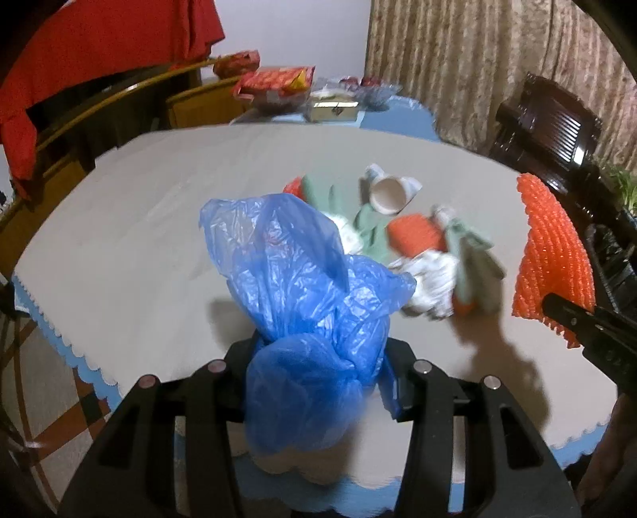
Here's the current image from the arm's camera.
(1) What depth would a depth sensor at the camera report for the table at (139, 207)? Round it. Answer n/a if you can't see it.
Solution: 13 inches
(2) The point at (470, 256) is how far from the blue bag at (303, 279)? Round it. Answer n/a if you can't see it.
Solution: 8 inches
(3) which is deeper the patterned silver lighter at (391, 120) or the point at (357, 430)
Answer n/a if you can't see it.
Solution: n/a
